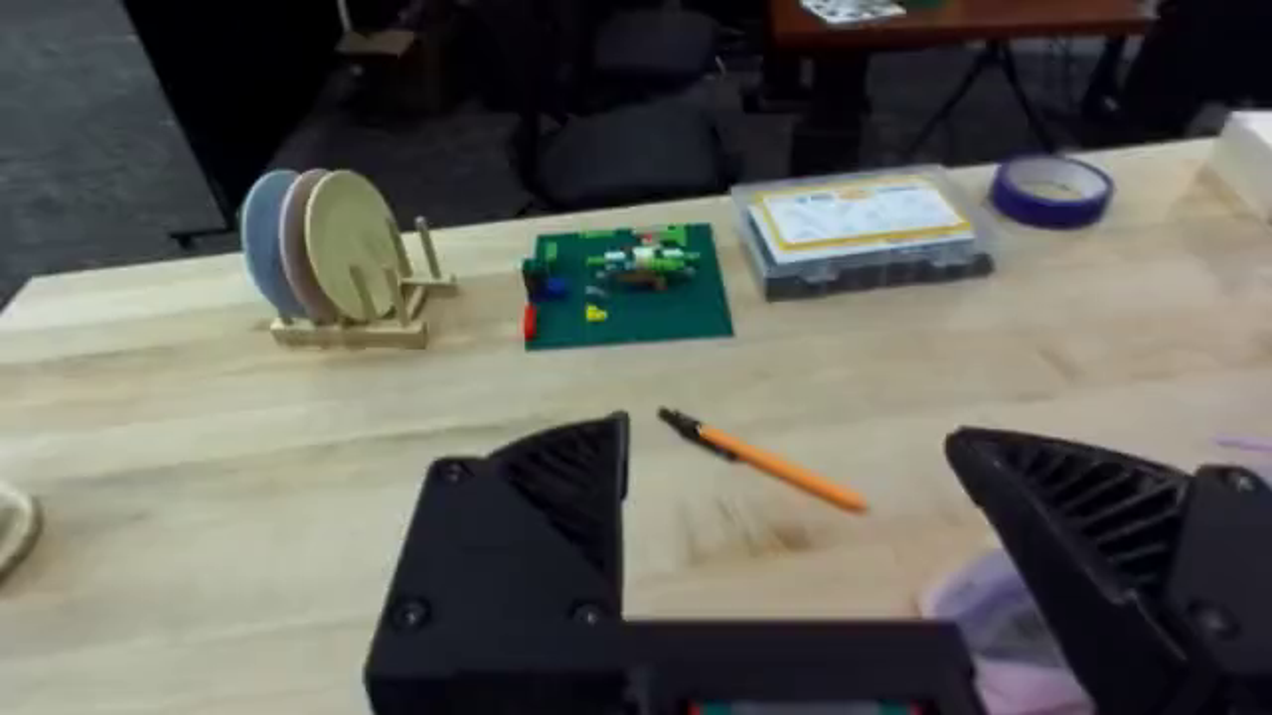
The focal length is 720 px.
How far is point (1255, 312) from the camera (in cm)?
49.8
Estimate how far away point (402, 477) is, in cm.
45.1
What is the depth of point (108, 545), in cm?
43.2
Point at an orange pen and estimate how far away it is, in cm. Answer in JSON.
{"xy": [704, 435], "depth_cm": 45.2}
